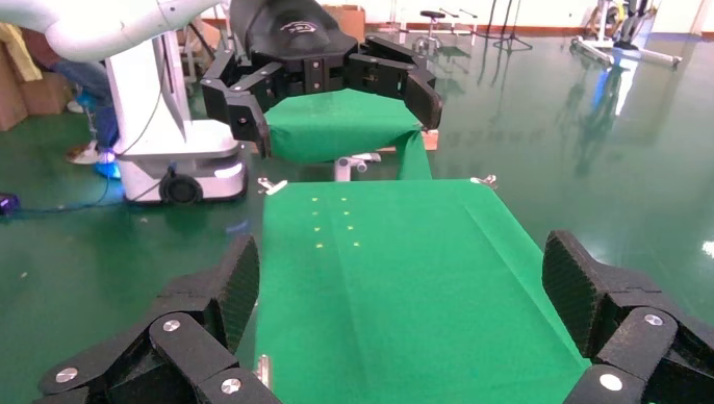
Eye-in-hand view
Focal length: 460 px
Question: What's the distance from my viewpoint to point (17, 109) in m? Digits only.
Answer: 2.84

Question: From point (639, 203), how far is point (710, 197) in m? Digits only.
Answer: 0.39

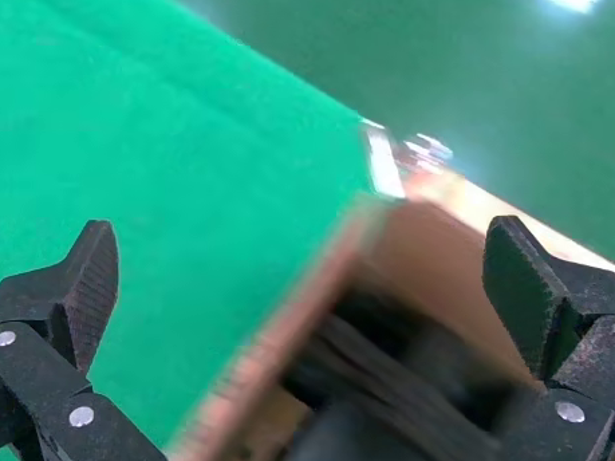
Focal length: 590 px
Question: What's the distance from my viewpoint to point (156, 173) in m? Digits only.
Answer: 0.53

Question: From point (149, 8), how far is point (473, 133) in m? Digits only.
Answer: 0.35

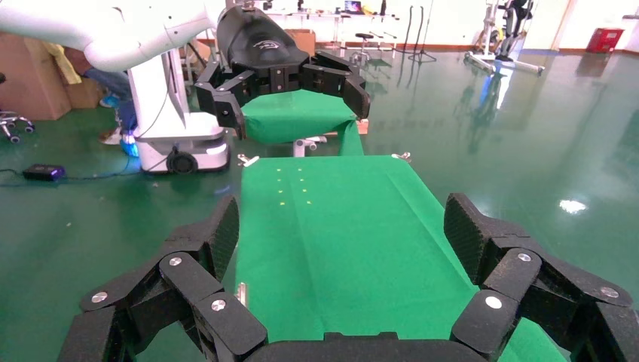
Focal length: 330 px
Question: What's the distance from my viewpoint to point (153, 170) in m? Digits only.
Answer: 1.94

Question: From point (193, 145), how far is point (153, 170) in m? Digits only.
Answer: 0.28

